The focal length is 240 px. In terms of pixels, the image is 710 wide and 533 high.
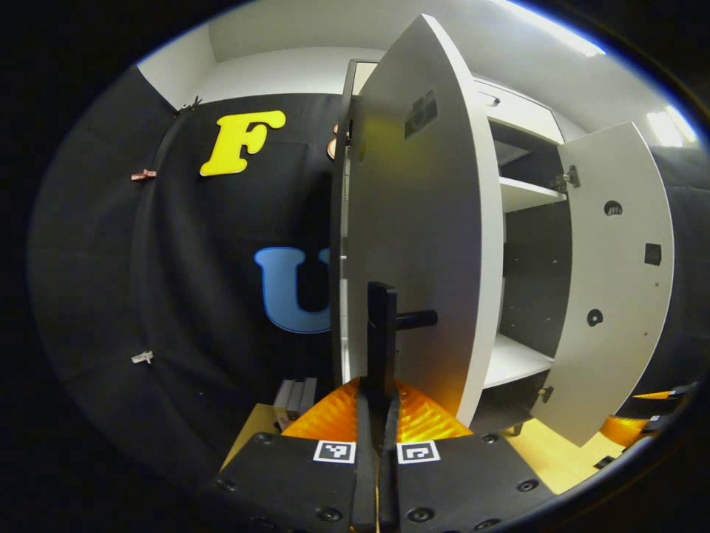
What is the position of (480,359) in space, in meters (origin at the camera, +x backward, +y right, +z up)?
(-0.107, 0.067, -0.058)

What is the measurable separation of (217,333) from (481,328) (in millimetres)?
802

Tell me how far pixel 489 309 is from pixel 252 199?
2.446 feet

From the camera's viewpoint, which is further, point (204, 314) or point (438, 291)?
point (204, 314)

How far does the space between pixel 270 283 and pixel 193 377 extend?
1.816 feet

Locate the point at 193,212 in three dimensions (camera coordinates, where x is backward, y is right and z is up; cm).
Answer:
(-65.7, -55.9, 20.8)

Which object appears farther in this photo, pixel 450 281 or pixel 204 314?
pixel 204 314

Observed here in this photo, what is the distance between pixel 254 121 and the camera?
665 millimetres

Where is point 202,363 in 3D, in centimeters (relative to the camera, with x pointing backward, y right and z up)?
(-66.1, -56.4, -38.7)

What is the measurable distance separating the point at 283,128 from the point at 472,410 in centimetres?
92.7

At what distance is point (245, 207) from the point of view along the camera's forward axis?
26.64 inches

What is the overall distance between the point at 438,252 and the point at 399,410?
0.108m

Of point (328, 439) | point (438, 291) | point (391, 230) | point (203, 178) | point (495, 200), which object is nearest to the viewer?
point (328, 439)

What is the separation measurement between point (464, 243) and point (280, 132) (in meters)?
0.826

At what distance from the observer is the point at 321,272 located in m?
0.700

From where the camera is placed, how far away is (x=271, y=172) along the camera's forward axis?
68.0 cm

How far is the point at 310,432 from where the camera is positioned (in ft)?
0.255

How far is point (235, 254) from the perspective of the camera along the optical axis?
67.7 centimetres

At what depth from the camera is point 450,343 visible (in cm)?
12.6

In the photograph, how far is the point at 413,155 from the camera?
16.8 cm

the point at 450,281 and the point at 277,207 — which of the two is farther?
the point at 277,207

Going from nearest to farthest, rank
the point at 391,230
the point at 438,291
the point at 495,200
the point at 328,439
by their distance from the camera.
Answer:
1. the point at 328,439
2. the point at 495,200
3. the point at 438,291
4. the point at 391,230

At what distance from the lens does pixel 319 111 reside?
2.245 ft
